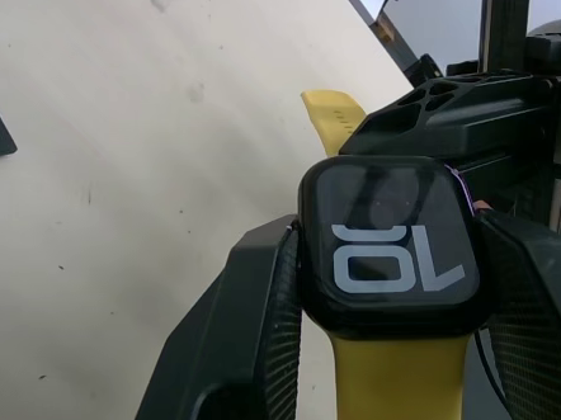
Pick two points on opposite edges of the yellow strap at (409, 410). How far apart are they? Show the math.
Actual size: about 2.3 cm
Edge pixels: (338, 410), (461, 411)
Size in pixels = sqrt((461 - 338)^2 + (411 - 410)^2) = 123 px
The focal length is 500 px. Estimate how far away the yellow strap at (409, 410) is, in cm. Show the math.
Depth = focal length * actual size / size in pixels = 500 * 2.3 / 123 = 9.3 cm
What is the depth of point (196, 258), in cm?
18.9
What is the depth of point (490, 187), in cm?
13.4
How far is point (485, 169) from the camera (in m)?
0.127
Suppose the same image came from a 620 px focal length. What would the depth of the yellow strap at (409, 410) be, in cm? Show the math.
Depth = focal length * actual size / size in pixels = 620 * 2.3 / 123 = 11.6 cm
